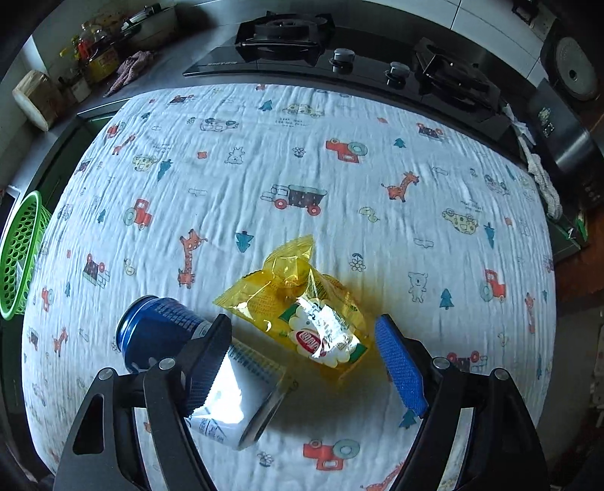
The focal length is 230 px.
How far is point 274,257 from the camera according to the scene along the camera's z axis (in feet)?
0.453

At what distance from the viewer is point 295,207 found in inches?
7.84

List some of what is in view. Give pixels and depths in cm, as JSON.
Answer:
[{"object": "cartoon-print cloth-covered counter", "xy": [264, 170], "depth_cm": 21.2}, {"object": "blue-and-white drink can", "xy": [162, 332], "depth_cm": 11.2}]

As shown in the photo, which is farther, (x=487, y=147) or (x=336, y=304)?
(x=487, y=147)

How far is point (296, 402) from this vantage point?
0.485 feet

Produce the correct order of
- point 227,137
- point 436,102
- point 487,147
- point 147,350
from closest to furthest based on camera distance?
point 147,350 → point 227,137 → point 487,147 → point 436,102

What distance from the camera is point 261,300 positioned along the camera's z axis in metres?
0.133

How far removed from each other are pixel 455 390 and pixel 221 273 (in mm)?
173

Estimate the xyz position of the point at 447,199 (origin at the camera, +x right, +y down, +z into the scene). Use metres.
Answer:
(0.155, -0.062, 0.207)

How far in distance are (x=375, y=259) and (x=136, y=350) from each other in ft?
0.608

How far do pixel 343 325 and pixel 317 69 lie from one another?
0.413 m

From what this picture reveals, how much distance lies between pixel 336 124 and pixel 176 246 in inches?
8.49

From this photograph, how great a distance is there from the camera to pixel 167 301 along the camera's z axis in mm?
129

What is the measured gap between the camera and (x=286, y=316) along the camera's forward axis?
0.130m

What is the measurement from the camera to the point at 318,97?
25.7 cm

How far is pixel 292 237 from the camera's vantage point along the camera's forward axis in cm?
18.9

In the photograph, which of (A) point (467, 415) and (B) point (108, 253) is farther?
(B) point (108, 253)

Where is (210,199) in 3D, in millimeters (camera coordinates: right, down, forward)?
(-84, -54, 202)
